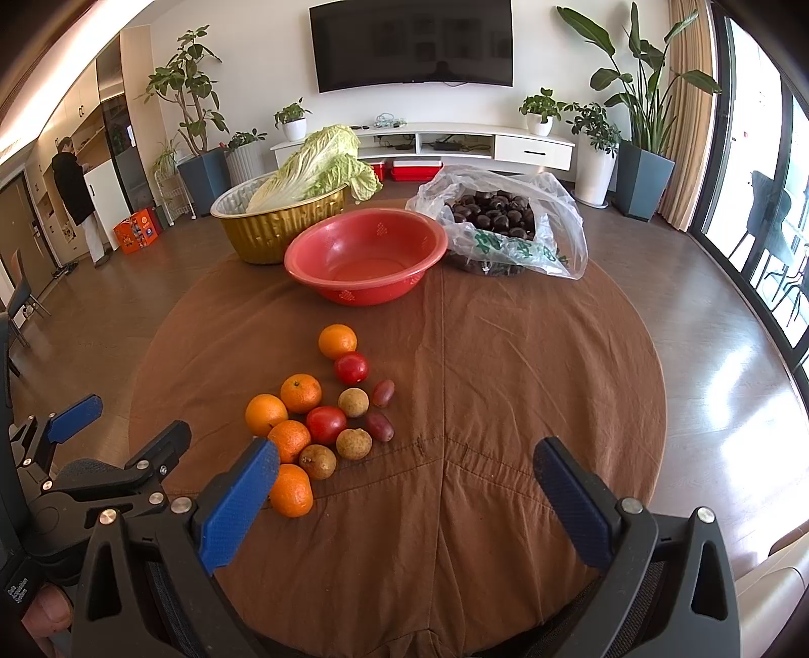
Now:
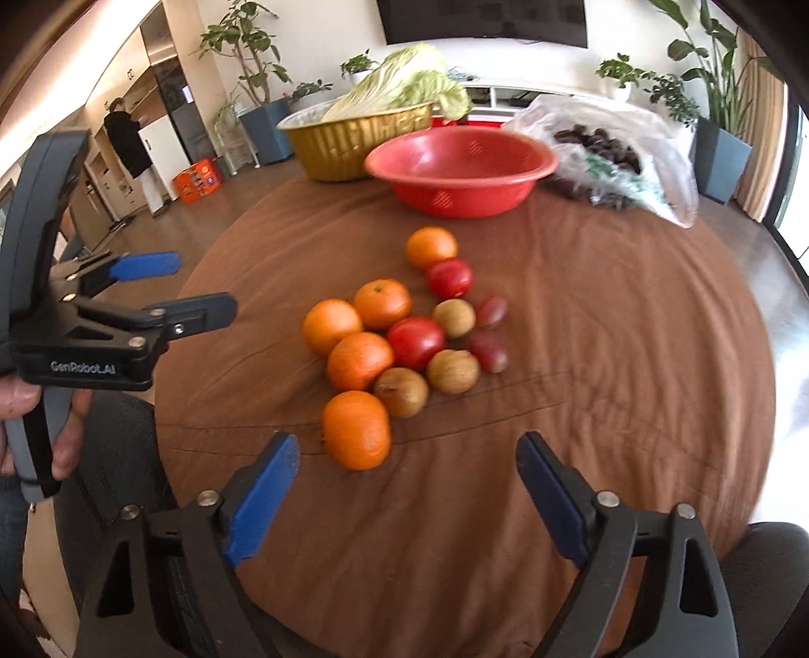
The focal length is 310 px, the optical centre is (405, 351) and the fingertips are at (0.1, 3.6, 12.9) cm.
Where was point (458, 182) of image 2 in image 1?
[357, 284]
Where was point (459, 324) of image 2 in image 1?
[356, 409]
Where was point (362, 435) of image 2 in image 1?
[293, 494]
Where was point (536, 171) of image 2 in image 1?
[427, 259]
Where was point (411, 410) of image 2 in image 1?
[326, 474]
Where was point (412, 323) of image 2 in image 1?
[322, 411]
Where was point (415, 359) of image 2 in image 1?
[326, 437]
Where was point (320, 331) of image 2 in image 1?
[258, 420]
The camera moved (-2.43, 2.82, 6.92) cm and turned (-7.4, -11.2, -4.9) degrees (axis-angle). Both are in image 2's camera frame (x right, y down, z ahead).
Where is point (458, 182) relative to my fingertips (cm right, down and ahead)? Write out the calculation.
Same point in image 1: (357, 284)
Lens distortion: too large to triangulate
Estimated depth ≈ 20.9 cm
Right of the camera ≈ 4.0 cm
Down from the camera ≈ -12.8 cm
From the fingertips = (right, down, depth) - fingertips = (4.0, -12.8, 20.9) - (0.1, 3.6, 12.9) = (3.9, -16.4, 8.0) cm
Would the fingertips close on that exact spot? no
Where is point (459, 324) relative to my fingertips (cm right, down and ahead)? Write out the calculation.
Same point in image 1: (356, 409)
Lens distortion: small
Corrected for the turn = (356, 409) rotated by (7.4, 11.2, 4.9) degrees = (414, 366)
Parallax in x = 414 - 459 = -45 px
Pixels from centre = 414 - 405 = 9 px
Depth = (focal length * move right - pixels from centre * move ahead) / parallax = (310 * (-2.43) - 9 * 6.92) / (-45) = (-753.3 - 62.28) / (-45) = -815.58 / (-45) = 18.1 cm
Right of the camera = (x - centre x) * depth / focal length = (459 - 405) * 18.1 / 310 = 3.2 cm
Down from the camera = (y - centre y) * depth / focal length = (324 - 351) * 18.1 / 310 = -1.6 cm
From the fingertips = (right, down, depth) - fingertips = (3.2, -1.6, 18.1) - (0.1, 3.6, 12.9) = (3.1, -5.2, 5.2) cm
Would the fingertips close on that exact spot? no
